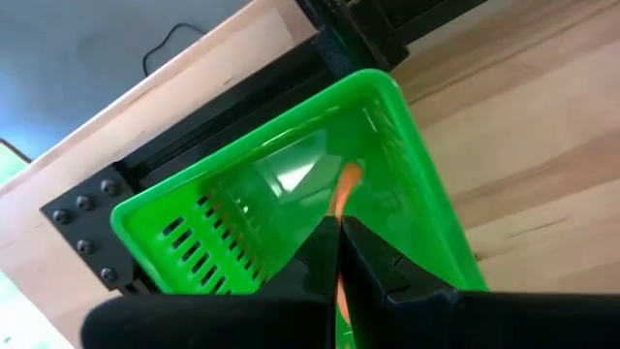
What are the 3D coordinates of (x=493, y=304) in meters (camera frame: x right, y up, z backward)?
(0.020, -0.014, -0.035)

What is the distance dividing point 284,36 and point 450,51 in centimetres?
6.9

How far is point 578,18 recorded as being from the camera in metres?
0.115

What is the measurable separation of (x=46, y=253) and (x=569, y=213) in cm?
31.1

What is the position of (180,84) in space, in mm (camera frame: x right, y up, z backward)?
(-63, 44, -150)

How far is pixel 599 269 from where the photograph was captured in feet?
0.492

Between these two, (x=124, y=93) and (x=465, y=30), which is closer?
(x=465, y=30)

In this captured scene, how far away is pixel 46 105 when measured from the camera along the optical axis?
6.82 inches

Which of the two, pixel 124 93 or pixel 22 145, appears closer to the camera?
pixel 124 93

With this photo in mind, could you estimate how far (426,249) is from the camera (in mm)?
160

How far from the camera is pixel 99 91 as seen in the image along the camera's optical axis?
0.163 meters

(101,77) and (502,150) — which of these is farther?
(101,77)

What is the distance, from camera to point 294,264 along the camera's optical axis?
70 mm

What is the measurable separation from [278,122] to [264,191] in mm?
78

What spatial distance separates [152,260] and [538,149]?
0.166m

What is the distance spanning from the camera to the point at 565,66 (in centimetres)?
12.1

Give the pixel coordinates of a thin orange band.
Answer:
(343, 189)

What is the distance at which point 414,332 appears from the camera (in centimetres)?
4.8
